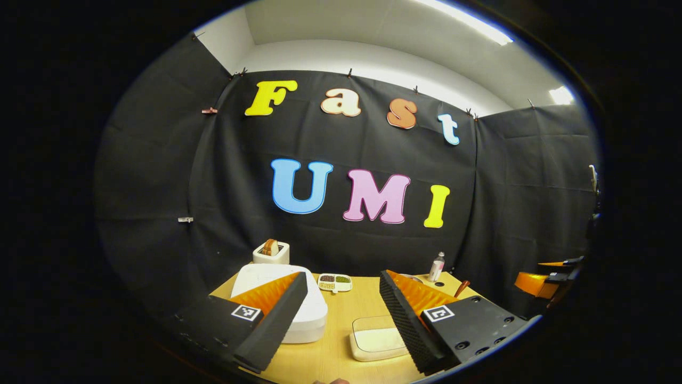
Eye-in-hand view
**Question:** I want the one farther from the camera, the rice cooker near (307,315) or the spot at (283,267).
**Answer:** the spot at (283,267)

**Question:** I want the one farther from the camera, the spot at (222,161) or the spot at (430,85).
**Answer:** the spot at (430,85)

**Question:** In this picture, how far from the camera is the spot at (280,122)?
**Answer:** approximately 0.840 metres

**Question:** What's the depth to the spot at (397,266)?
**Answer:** approximately 0.895 metres

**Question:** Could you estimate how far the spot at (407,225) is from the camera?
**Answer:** approximately 0.905 metres

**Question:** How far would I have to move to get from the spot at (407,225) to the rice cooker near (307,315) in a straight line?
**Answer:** approximately 0.781 metres

